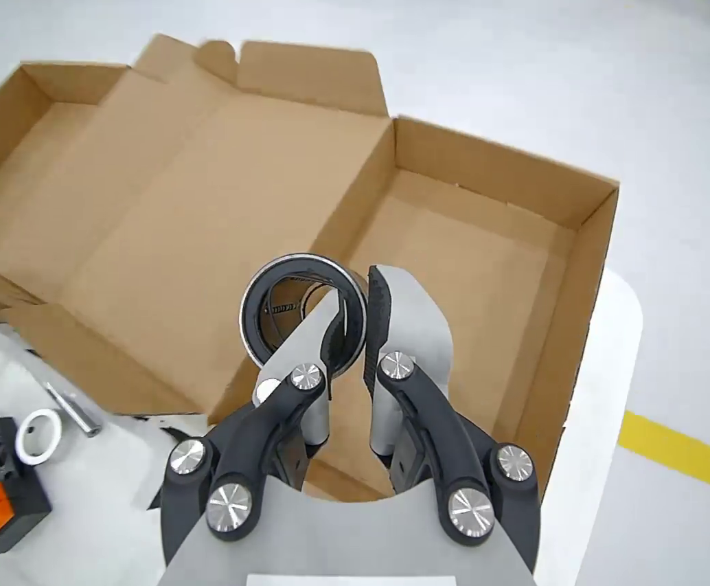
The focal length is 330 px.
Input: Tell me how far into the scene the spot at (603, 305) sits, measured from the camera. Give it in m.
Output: Roughly 0.297 m
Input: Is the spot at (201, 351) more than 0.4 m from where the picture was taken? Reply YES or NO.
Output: NO
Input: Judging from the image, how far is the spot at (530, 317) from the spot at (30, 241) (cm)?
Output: Roughly 47.8 cm
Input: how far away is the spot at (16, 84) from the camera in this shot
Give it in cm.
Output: Roughly 43.7 cm
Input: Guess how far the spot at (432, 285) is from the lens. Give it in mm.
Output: Roughly 318 mm
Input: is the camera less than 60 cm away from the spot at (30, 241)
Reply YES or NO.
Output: YES
